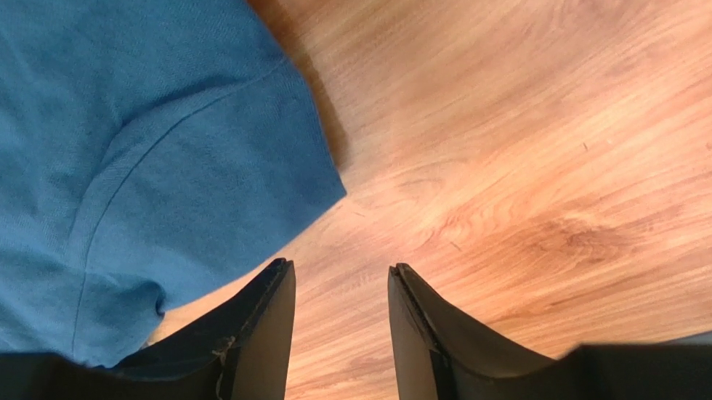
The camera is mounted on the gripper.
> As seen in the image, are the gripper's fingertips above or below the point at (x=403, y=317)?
Above.
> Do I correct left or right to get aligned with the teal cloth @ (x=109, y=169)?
Left.
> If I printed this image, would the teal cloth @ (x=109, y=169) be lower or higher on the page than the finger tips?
Higher.
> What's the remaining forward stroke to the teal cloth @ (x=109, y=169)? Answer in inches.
Approx. 1.0 inches.
